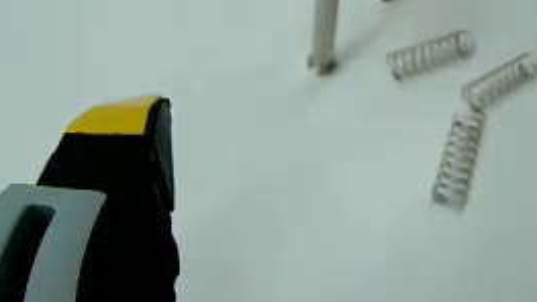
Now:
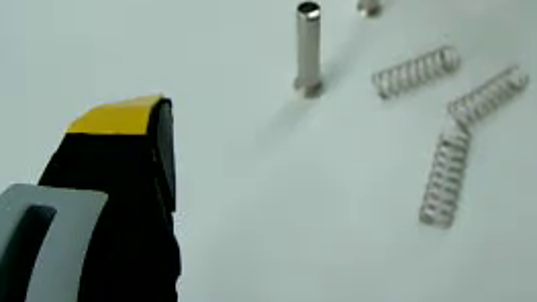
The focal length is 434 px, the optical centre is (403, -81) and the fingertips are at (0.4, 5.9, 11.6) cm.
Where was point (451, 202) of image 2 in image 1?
[464, 181]
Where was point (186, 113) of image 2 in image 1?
[191, 101]
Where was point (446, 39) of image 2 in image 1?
[460, 24]
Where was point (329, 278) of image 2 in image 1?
[339, 257]
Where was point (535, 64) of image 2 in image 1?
out of view
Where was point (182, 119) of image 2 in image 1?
[184, 114]
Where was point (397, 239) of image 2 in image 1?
[408, 221]
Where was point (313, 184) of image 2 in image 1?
[325, 161]
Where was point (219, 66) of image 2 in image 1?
[231, 44]
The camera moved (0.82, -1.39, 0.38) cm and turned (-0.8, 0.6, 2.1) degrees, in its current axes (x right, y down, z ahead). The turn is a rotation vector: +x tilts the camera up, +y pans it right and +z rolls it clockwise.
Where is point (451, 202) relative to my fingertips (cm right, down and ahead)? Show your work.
Same point in image 1: (464, 181)
Lens distortion: too large to triangulate
Depth by eye ≈ 17.0 cm
Right of the camera ≈ 2.2 cm
Down from the camera ≈ 13.2 cm
From the fingertips = (right, down, depth) - fingertips = (2.2, 13.2, 17.0) - (0.4, 5.9, 11.6) = (1.8, 7.3, 5.4) cm
Between the fingers? no
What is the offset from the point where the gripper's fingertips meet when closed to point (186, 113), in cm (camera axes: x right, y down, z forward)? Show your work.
Same point in image 1: (191, 101)
Lens distortion: too large to triangulate
Depth by eye ≈ 18.8 cm
Right of the camera ≈ -11.3 cm
Down from the camera ≈ 10.1 cm
From the fingertips = (right, down, depth) - fingertips = (-11.3, 10.1, 18.8) - (0.4, 5.9, 11.6) = (-11.7, 4.2, 7.2) cm
Between the fingers? no
